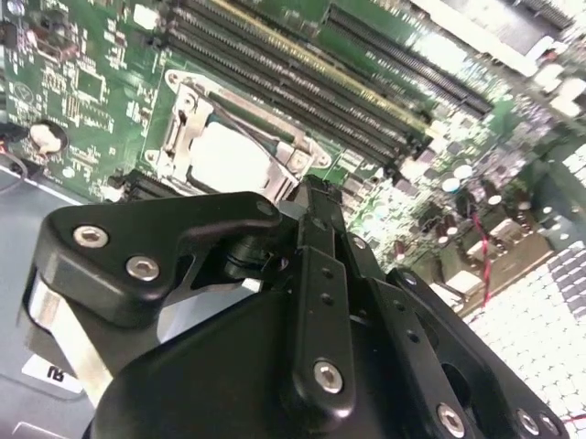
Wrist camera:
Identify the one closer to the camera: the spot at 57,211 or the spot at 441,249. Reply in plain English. Of the spot at 57,211 and the spot at 441,249, the camera is closer to the spot at 57,211.
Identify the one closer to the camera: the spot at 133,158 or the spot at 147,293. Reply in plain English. Of the spot at 133,158 and the spot at 147,293, the camera is closer to the spot at 147,293.
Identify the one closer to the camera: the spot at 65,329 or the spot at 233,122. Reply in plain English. Of the spot at 65,329 and the spot at 233,122, the camera is closer to the spot at 65,329.
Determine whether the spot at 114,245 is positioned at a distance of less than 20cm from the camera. Yes
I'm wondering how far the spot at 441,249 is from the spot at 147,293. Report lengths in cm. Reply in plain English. The estimated distance from the spot at 441,249 to the spot at 147,293 is 21cm.
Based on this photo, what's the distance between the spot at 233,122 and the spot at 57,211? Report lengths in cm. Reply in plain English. The Euclidean distance from the spot at 233,122 to the spot at 57,211 measures 14cm.
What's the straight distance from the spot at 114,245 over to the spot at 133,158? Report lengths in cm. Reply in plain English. The vector from the spot at 114,245 to the spot at 133,158 has a length of 18cm.
